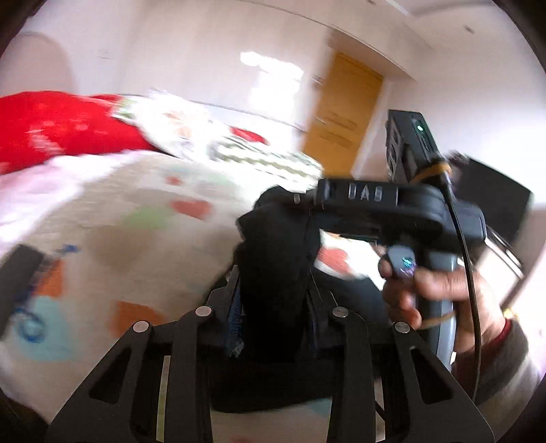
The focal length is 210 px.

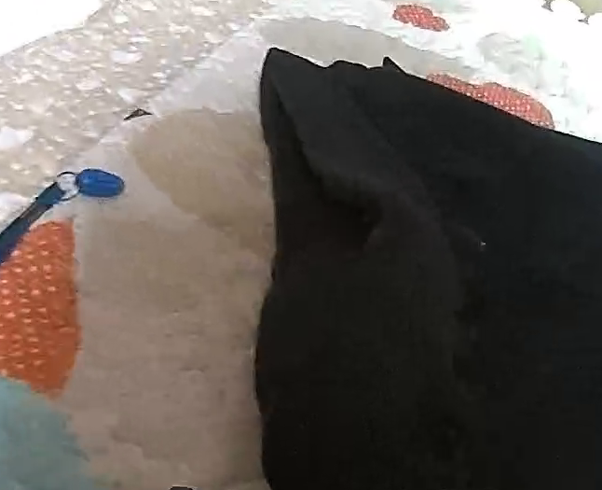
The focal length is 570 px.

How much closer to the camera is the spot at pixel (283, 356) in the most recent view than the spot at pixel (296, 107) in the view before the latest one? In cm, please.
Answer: 195
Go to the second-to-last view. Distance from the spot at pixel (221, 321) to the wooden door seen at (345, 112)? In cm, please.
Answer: 335
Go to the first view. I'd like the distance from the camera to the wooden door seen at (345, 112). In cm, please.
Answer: 272
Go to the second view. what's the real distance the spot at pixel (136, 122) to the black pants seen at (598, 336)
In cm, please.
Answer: 23
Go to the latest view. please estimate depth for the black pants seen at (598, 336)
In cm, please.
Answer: 21
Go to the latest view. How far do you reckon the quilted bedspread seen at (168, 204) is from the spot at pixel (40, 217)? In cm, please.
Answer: 5
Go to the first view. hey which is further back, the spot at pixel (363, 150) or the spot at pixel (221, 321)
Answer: spot at pixel (363, 150)
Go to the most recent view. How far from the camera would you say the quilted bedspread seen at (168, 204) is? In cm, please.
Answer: 22
